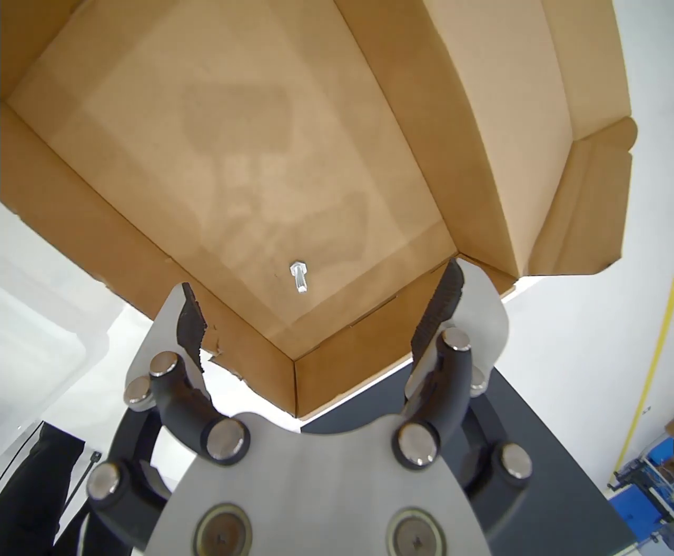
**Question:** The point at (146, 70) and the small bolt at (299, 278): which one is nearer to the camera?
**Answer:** The point at (146, 70).

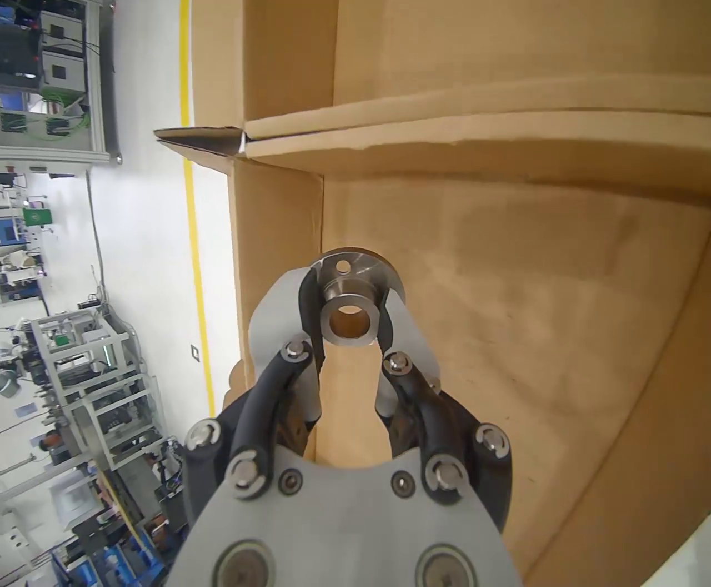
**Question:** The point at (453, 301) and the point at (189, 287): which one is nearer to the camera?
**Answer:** The point at (453, 301).

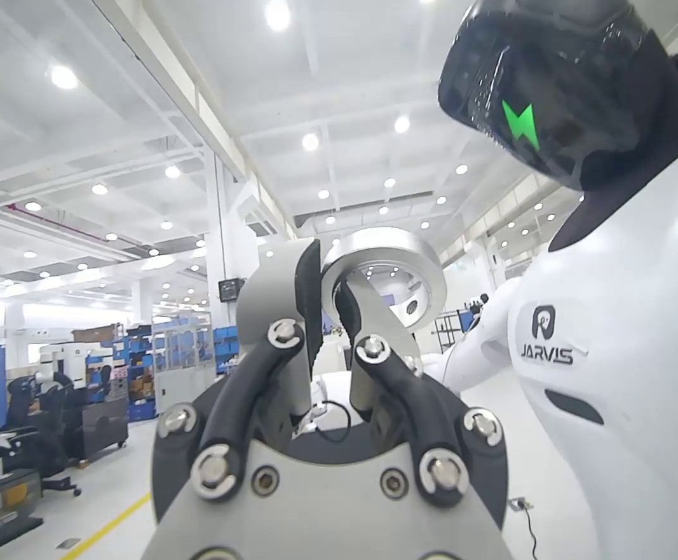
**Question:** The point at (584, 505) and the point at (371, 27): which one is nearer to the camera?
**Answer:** The point at (584, 505).

